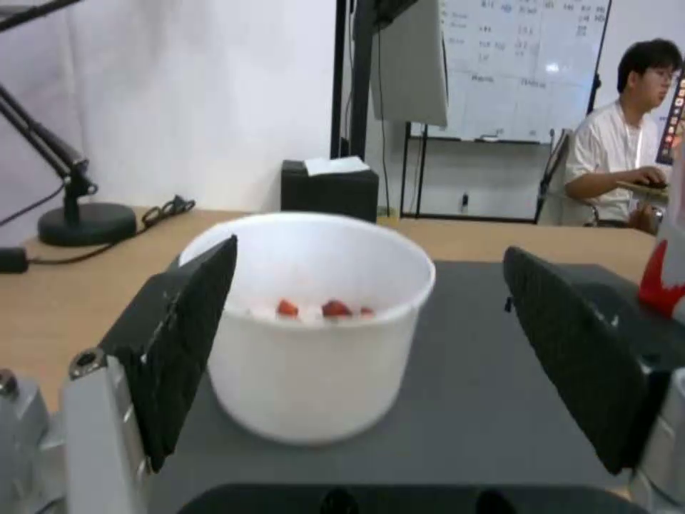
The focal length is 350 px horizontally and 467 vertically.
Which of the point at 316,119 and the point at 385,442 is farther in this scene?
the point at 316,119

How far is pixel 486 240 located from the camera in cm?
77.7

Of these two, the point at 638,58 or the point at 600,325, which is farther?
the point at 638,58

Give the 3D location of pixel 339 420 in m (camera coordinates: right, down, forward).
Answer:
(-0.003, 0.100, 0.284)

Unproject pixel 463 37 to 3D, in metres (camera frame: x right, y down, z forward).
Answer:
(0.927, -1.285, 2.658)

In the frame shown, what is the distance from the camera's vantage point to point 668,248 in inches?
19.15

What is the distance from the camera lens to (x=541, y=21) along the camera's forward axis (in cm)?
268.9

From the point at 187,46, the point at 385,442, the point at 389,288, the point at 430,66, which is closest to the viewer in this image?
the point at 385,442

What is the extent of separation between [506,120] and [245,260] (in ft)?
9.88

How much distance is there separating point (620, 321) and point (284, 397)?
8.95 inches

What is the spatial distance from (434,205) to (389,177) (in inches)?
18.69

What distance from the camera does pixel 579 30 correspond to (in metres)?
2.74

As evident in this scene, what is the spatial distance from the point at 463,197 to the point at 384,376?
3108mm

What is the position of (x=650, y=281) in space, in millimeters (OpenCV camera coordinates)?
(479, 26, 535)

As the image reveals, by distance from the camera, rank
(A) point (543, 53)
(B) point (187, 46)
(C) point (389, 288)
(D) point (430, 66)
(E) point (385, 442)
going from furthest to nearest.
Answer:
(A) point (543, 53), (D) point (430, 66), (B) point (187, 46), (C) point (389, 288), (E) point (385, 442)

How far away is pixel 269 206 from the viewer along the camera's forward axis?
2.765 feet

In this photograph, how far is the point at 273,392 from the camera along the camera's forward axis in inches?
10.57

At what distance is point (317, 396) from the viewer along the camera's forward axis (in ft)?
0.88

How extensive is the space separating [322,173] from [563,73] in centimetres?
300.4

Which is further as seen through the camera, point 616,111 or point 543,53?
point 543,53

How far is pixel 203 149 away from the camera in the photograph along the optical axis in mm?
789

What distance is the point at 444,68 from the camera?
1.67 metres

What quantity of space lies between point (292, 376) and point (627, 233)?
1.05 metres
